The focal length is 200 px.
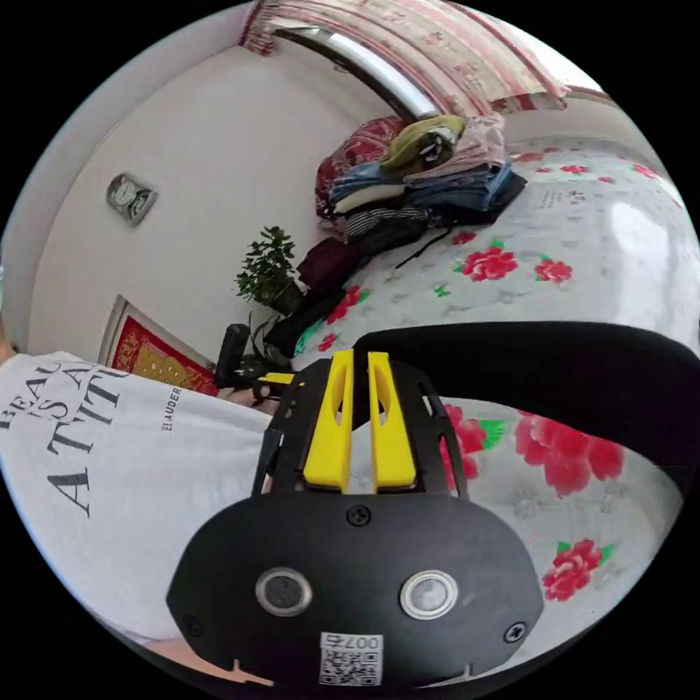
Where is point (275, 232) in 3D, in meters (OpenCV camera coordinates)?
(-0.371, -0.601, 0.844)

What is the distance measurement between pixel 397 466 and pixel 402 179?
0.812 meters

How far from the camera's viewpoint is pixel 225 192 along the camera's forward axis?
0.973 meters

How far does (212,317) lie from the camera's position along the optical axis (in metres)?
1.239

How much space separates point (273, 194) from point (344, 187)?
88.4 cm

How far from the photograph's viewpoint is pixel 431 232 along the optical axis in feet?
2.148

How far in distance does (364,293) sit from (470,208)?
1.497 feet

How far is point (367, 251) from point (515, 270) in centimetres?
64.1

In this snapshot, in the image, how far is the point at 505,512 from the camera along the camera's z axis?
0.489ft

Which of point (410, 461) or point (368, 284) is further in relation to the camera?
point (368, 284)

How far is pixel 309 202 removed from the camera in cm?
123.6

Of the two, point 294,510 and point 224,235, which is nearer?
point 294,510

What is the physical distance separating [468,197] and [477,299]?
1.201 feet

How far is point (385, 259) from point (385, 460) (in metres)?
0.833

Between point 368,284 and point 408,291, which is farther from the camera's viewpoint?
point 368,284

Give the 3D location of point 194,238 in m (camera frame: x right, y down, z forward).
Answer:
(-1.073, -0.811, 1.003)

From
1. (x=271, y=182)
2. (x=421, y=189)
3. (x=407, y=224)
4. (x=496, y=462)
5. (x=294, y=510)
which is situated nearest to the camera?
(x=294, y=510)

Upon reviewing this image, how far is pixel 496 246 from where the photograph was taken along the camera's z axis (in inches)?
15.65

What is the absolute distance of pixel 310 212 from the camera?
1.271 meters

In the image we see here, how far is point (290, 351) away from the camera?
78.0cm

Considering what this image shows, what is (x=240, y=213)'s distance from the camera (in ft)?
3.550

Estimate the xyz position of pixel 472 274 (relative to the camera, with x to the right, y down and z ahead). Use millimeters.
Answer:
(283, -194, 407)

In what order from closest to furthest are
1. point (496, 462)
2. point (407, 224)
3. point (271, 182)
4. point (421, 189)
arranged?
point (496, 462) → point (421, 189) → point (407, 224) → point (271, 182)
